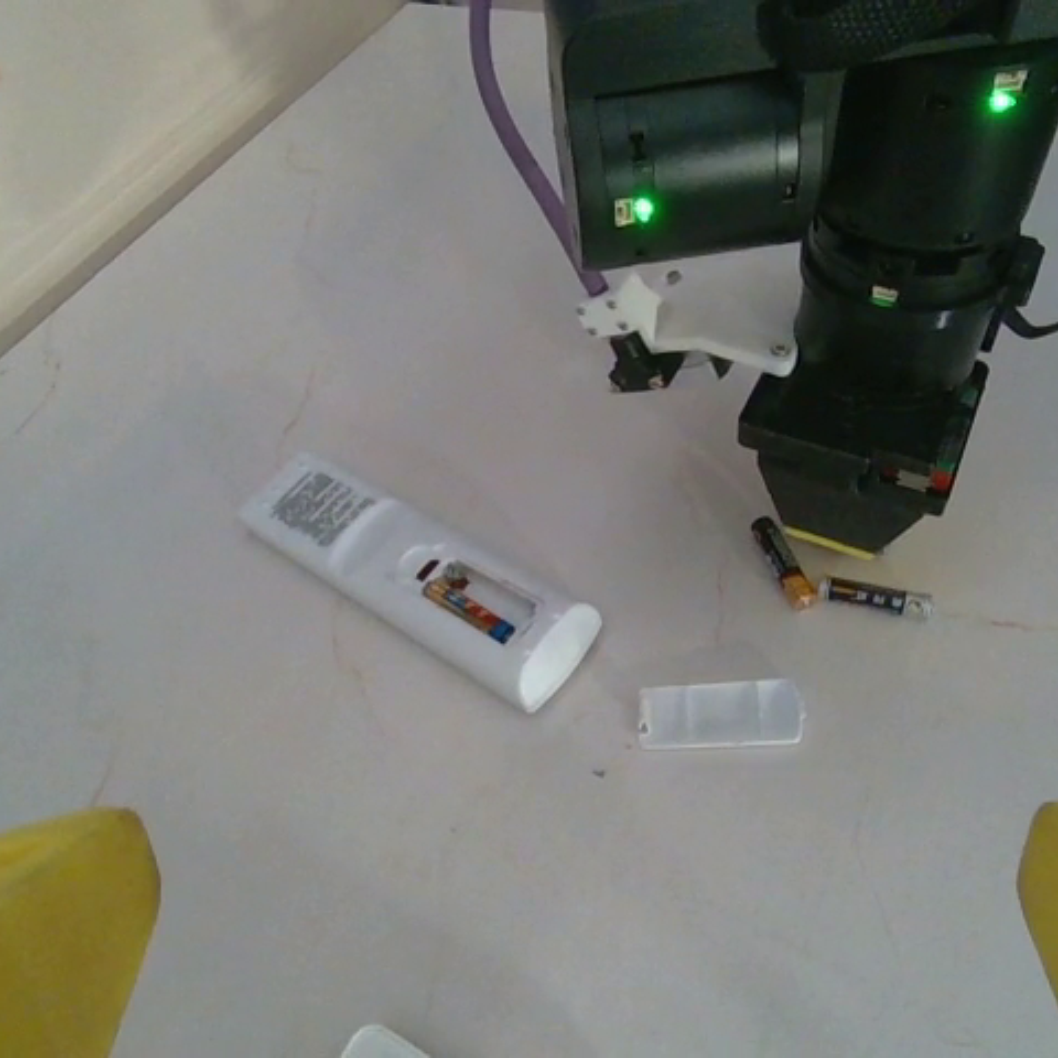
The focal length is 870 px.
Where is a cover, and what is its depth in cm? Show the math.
Pixel: (721, 713)
Endpoints: (639, 720), (804, 711)
Size in pixels = sqrt((804 - 639)^2 + (720 - 711)^2) = 165 px
Physical size: about 6.1 cm
Distance = focal length * physical size / size in pixels = 870 * 6.1 / 165 = 32.2 cm
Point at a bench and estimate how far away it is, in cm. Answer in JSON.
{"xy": [197, 353], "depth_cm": 50.6}
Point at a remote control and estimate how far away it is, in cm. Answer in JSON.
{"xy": [422, 583], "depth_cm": 36.0}
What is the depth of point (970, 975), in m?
0.264
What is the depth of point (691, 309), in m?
0.294
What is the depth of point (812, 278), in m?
0.255
